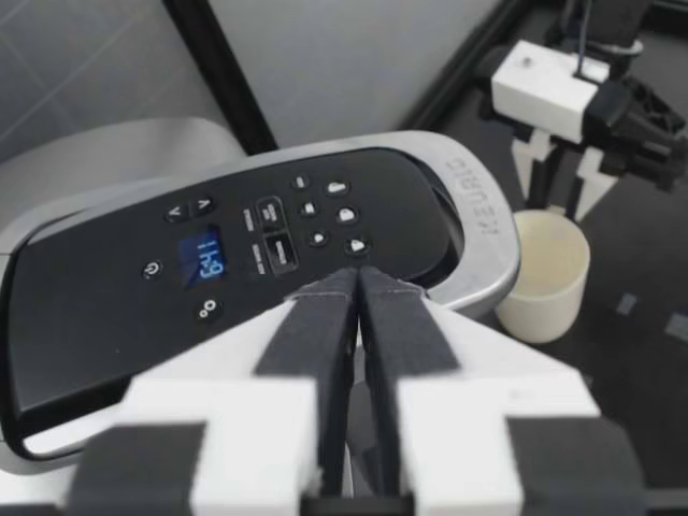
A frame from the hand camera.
Prompt: Tell me how far into the scene point [167, 208] sits, measured from the camera.
Response: It's 28.2 centimetres away.

Prompt: What's the depth of point [128, 153] in this frame?
Response: Somewhere near 32.6 centimetres.

Prompt: From where the camera sits, does point [401, 33] lie nearer than point [658, 426]? Answer yes or no.
Response: no

Prompt: Give me the range from the camera to point [354, 111].
Response: Close to 61.5 centimetres.

